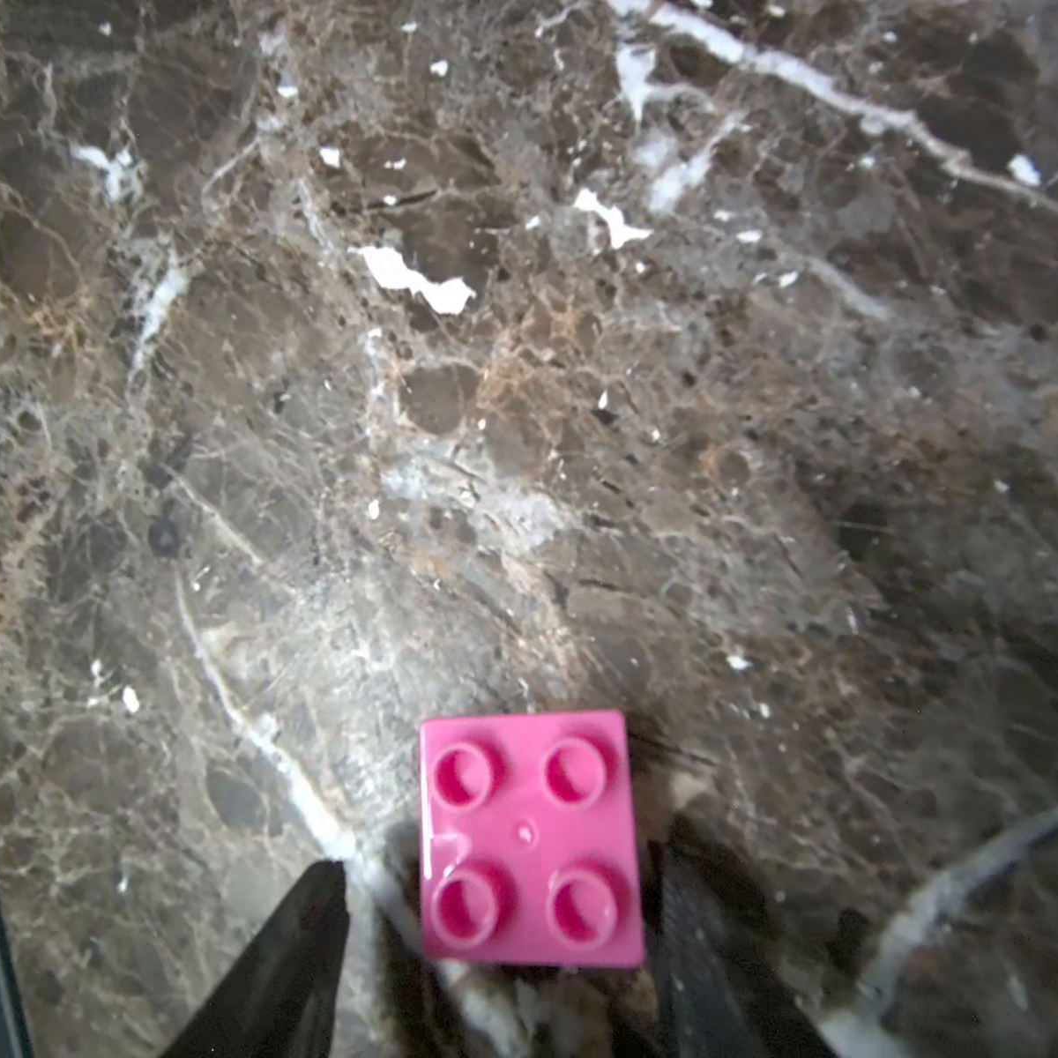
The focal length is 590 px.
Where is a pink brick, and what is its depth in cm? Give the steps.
Pixel: (531, 872)
Edges: (422, 848), (635, 838)
Size in the image = √((635 − 422)² + (848 − 838)²) = 213 px
Physical size ≈ 3.1 cm
Distance = focal length × physical size / size in the image = 590 × 3.1 / 213 = 8.6 cm
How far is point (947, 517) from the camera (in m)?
0.102
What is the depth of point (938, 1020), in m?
0.087
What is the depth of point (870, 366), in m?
0.110
